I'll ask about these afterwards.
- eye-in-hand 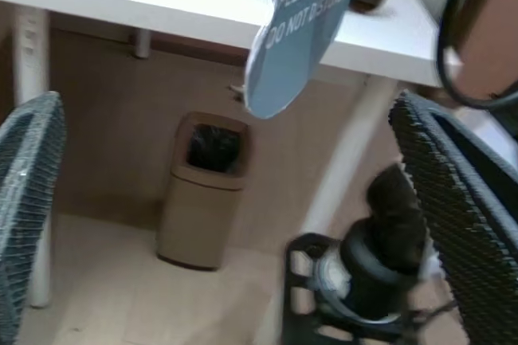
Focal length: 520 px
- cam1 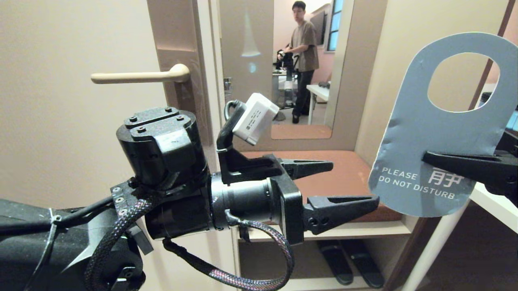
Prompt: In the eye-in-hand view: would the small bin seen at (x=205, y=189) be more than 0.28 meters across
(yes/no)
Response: No

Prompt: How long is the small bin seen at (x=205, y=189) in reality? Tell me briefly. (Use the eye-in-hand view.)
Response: 0.353 meters, roughly.

